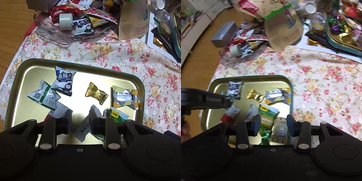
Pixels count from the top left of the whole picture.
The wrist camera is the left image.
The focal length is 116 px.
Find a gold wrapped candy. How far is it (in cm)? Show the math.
Position in the image: (96, 95)
Edges: (87, 88), (105, 99)
Size in the image = sqrt((105 - 87)^2 + (99 - 88)^2) = 21 px
Real size ≈ 4.8 cm
Depth = focal length * real size / size in the image = 116 * 4.8 / 21 = 26.5 cm
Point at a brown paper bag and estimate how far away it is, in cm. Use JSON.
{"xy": [133, 19], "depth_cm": 23.9}
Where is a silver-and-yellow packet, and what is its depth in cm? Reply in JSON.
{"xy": [125, 99], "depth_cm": 24.3}
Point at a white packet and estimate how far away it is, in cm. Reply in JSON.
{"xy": [81, 130], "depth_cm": 22.4}
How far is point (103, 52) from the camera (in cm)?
27.0
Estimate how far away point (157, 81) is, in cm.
27.0
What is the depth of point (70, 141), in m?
0.24
